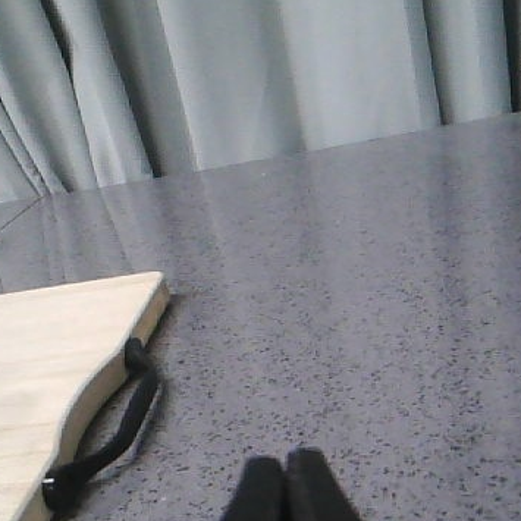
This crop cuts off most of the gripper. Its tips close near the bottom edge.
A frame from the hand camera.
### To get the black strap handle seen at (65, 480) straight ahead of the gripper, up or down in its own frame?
Down

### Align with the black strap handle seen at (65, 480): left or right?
left

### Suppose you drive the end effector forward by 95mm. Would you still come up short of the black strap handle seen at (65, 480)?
Yes

